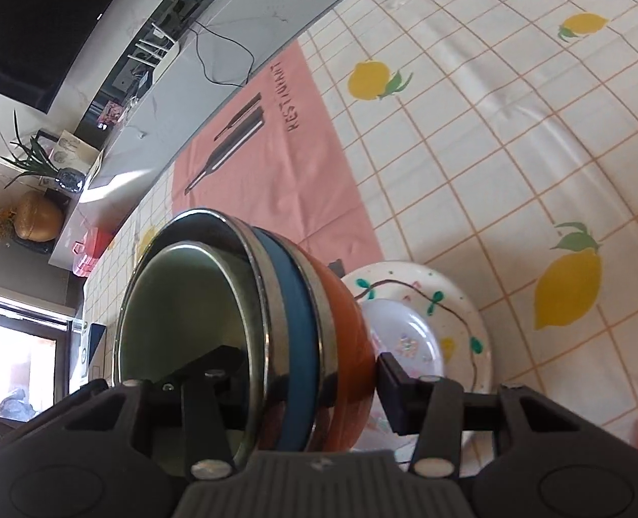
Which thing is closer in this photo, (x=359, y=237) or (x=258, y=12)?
(x=359, y=237)

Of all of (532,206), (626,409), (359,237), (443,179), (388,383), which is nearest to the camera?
(388,383)

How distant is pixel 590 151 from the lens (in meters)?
0.19

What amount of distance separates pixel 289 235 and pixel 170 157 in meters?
1.58

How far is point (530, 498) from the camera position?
1.71 inches

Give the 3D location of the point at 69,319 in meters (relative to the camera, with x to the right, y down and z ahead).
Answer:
(-1.772, 0.418, 2.255)

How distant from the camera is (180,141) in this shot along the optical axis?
1635mm

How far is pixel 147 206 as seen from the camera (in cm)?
62.9

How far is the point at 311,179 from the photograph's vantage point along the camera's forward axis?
35.5 centimetres

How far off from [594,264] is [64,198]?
2525 mm

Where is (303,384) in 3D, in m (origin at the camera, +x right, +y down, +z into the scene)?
(-0.005, 0.036, 0.104)

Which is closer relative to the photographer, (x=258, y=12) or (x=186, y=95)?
(x=258, y=12)

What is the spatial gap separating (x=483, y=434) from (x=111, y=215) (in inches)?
84.46

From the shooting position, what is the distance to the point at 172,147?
1.65 meters

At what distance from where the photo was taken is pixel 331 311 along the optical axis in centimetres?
11.8

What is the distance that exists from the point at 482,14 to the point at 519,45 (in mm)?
63

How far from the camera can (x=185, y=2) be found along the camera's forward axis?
1.27 meters

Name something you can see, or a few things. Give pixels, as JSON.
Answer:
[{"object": "smaller clear plate", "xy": [406, 334]}]
